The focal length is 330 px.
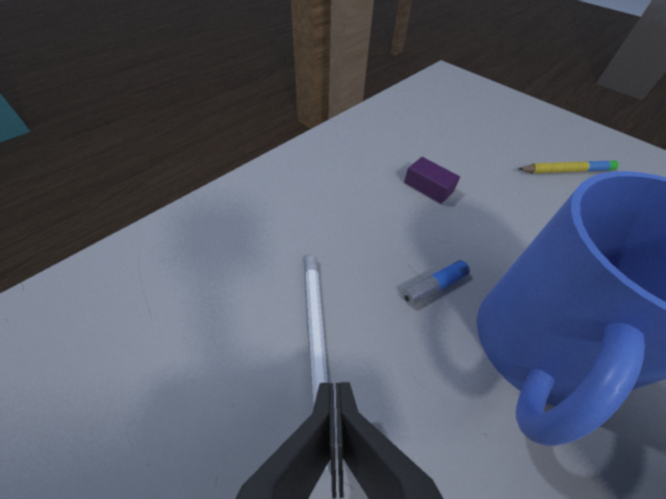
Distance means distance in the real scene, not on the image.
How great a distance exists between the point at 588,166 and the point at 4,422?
1.327 feet

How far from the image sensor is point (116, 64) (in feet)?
7.136

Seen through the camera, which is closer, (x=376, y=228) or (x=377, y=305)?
(x=377, y=305)

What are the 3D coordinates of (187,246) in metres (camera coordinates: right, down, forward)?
(-0.094, -0.002, 0.212)

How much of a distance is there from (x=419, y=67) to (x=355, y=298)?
256.4 centimetres

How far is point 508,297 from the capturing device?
153mm

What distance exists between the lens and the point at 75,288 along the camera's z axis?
19.1 cm

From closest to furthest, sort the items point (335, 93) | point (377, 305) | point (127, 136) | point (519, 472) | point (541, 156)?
point (519, 472) < point (377, 305) < point (541, 156) < point (335, 93) < point (127, 136)

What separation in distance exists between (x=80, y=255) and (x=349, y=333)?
0.574 ft

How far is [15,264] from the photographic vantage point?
121.2 cm

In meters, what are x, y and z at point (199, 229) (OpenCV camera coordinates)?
(-0.091, -0.014, 0.221)

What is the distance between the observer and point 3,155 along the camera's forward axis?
62.30 inches

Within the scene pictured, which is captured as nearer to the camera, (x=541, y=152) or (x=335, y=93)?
(x=541, y=152)

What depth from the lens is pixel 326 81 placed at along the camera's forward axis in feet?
5.310

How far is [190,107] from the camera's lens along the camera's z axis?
1.893 meters

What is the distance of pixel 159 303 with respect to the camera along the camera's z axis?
187mm

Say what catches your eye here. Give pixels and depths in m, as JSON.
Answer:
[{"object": "block", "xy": [431, 179], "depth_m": 0.235}, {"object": "mug", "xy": [582, 306], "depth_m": 0.114}, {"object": "battery", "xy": [435, 282], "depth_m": 0.190}, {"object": "pencil", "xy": [315, 325], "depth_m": 0.174}, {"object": "pen", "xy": [571, 166], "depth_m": 0.264}]

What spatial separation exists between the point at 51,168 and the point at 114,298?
6.073 feet
